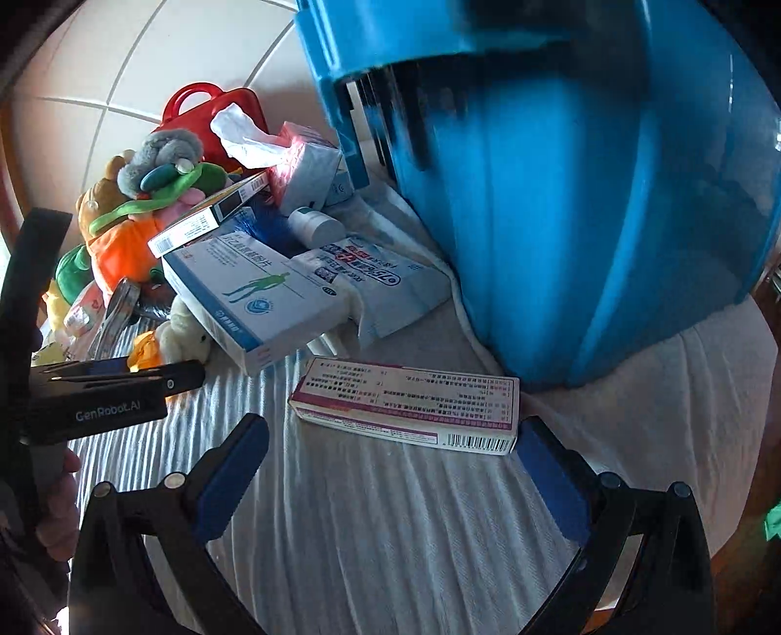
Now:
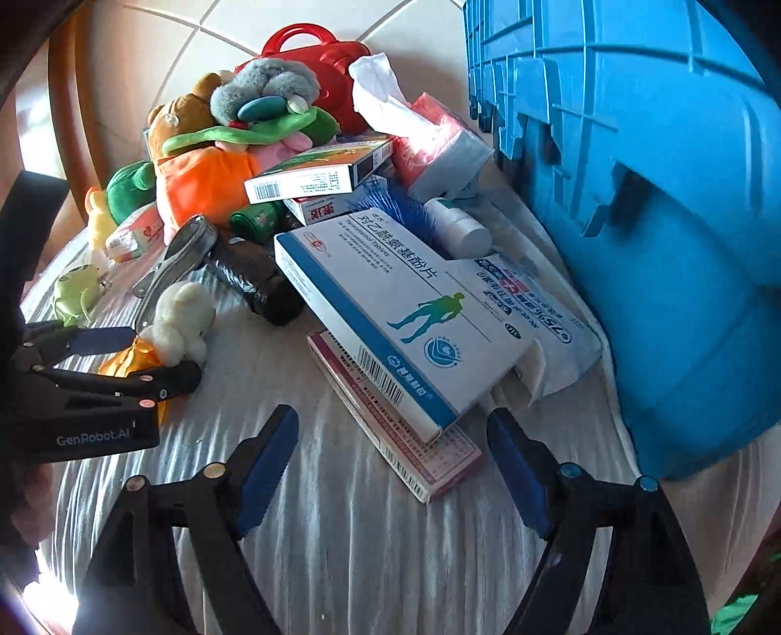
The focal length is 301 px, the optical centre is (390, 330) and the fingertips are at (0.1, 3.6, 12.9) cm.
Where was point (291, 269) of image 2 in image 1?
[171, 275]
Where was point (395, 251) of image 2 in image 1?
[243, 254]
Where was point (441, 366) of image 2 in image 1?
[254, 314]
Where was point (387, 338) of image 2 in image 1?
[219, 302]
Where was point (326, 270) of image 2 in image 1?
[190, 271]
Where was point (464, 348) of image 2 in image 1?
[278, 303]
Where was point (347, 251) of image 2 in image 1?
[208, 258]
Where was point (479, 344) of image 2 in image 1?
[292, 300]
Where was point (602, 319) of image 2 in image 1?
[450, 257]
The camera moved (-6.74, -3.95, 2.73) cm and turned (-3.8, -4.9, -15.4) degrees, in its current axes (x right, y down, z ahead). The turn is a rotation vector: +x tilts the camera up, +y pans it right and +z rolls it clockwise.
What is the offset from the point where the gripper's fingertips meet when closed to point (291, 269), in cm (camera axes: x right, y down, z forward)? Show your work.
Match in image 1: (171, 275)
Lens distortion: too large to triangulate
Depth by eye ≈ 14.0 cm
Right of the camera ≈ -4.8 cm
Down from the camera ≈ -3.0 cm
Offset = (right, down, depth) - fingertips = (-4.8, -3.0, 14.0) - (0.1, 3.6, 12.9) = (-4.9, -6.6, 1.1) cm
Would the fingertips close on that exact spot? no
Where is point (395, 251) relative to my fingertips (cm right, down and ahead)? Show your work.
Match in image 1: (243, 254)
Lens distortion: too large to triangulate
Depth by eye ≈ 15.0 cm
Right of the camera = (x - centre x) * depth / focal length = (395 - 390) * 15.0 / 301 = 0.2 cm
Down from the camera = (y - centre y) * depth / focal length = (251 - 330) * 15.0 / 301 = -3.9 cm
Offset = (right, down, depth) - fingertips = (0.2, -3.9, 15.0) - (0.1, 3.6, 12.9) = (0.1, -7.5, 2.1) cm
Would the fingertips close on that exact spot? no
